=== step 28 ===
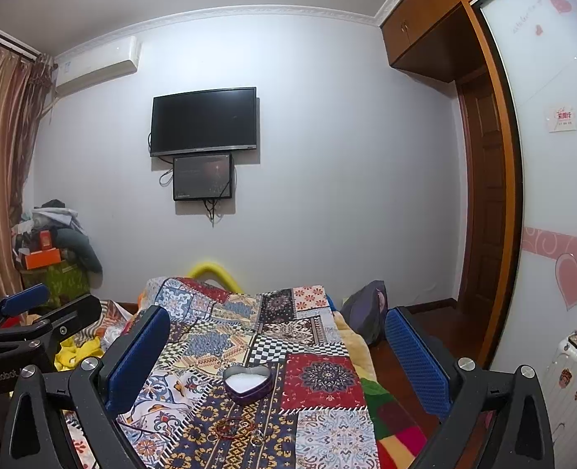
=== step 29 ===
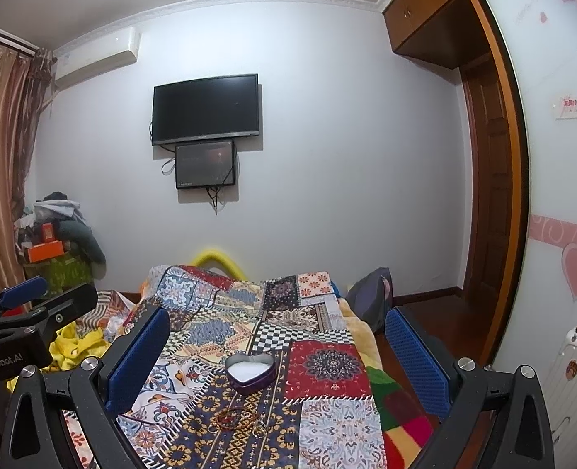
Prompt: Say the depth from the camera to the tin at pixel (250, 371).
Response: 0.45 m.

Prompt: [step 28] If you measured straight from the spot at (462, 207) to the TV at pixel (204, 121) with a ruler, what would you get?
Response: roughly 2.16 m

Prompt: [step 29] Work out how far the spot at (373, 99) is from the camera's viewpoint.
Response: The camera is 1.62 m from the spot at (373, 99).

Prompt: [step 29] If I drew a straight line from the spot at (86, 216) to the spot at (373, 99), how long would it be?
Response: It's about 2.37 m.

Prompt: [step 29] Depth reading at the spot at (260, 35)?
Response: 1.46 m.

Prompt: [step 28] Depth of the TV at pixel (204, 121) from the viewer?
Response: That's 1.51 m.

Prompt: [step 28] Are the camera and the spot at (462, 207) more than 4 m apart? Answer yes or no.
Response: no

